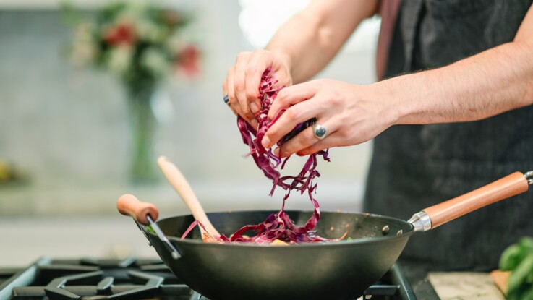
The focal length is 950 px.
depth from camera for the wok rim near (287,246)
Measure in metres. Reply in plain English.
The depth of the wok rim near (287,246) is 1.017 metres.

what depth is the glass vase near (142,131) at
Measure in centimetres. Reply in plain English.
The distance between the lens and the glass vase near (142,131) is 254.9 centimetres.

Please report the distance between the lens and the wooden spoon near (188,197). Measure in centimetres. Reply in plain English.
From the viewpoint of this photo, the wooden spoon near (188,197) is 129.2 centimetres away.

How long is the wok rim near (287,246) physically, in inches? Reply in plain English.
The longest measurement of the wok rim near (287,246) is around 11.4 inches.

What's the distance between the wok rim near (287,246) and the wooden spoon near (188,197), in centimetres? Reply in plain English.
Measured point to point, the wok rim near (287,246) and the wooden spoon near (188,197) are 30.7 centimetres apart.

